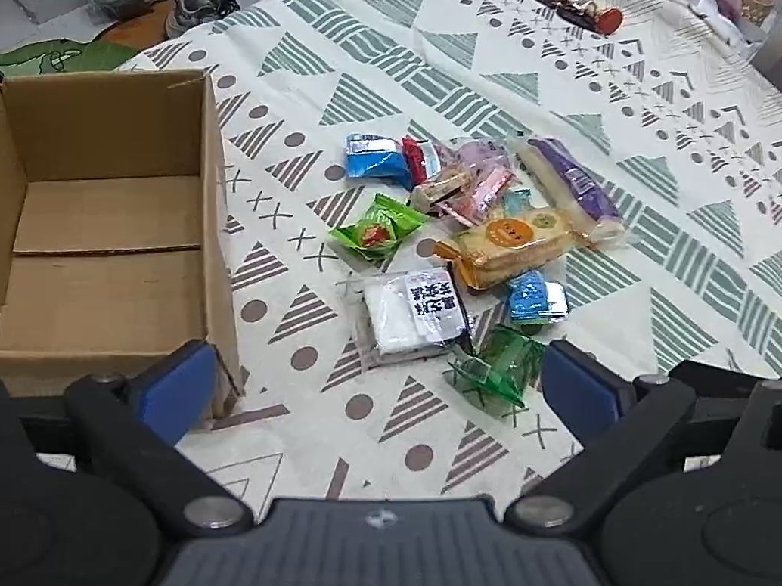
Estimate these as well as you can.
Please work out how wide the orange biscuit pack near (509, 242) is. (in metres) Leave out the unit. 0.042
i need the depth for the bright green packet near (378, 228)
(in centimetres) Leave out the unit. 37.1
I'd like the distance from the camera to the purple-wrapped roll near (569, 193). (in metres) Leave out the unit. 0.430
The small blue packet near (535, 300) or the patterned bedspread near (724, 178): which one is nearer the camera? small blue packet
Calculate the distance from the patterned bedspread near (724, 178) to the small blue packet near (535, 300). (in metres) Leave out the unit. 0.333
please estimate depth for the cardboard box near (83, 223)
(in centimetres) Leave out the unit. 35.2
